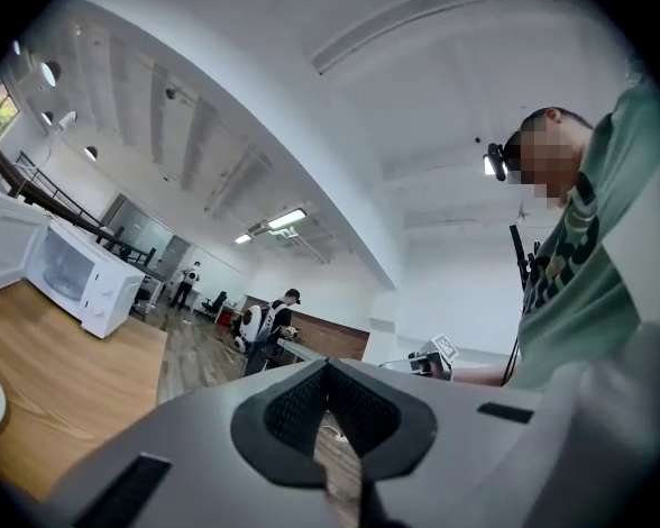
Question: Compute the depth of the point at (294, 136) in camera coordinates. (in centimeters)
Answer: ~113.8 cm.

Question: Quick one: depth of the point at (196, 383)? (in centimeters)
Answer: ~137.0 cm.

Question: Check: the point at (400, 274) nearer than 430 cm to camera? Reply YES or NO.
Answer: YES.

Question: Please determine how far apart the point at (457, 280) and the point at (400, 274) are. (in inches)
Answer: ~34.3 in.

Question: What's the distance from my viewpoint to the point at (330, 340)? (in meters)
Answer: ~3.114 m.

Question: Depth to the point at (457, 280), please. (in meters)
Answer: ~2.178 m.

